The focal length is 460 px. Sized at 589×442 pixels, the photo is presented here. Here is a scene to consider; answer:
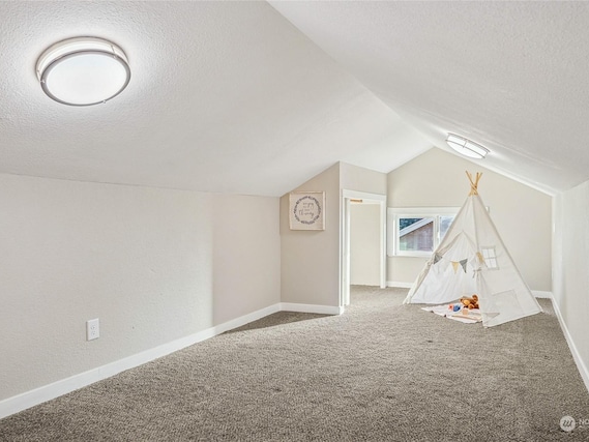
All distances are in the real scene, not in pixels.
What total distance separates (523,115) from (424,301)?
4.61 metres

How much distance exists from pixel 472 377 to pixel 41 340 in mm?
2895

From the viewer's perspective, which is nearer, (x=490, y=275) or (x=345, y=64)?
(x=345, y=64)

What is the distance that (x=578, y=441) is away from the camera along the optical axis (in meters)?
2.34

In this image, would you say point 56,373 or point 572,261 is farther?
point 572,261

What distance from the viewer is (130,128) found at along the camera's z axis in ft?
9.22

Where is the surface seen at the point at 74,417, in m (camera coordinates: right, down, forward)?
(-1.27, 1.13, 2.70)

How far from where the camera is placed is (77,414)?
2738mm

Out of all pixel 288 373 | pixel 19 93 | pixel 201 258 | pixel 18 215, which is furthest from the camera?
pixel 201 258

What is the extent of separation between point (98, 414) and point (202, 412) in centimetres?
60

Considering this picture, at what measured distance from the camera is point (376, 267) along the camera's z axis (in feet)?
24.5

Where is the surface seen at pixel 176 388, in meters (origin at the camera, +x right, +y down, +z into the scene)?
(-0.79, 1.13, 3.13)

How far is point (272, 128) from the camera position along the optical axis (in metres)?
3.80

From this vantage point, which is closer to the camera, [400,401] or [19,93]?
[19,93]

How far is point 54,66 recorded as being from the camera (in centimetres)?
198

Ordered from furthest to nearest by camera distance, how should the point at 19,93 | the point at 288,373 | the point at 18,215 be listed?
the point at 288,373, the point at 18,215, the point at 19,93

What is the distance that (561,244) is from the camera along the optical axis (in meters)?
4.69

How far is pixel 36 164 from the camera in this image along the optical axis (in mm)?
2763

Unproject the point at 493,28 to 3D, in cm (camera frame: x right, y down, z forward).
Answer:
(49, -48, 113)

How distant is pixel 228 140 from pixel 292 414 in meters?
2.04

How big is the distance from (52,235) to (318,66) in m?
2.08

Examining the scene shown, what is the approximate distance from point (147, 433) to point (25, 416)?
2.61ft

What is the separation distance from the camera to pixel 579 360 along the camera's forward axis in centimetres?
337
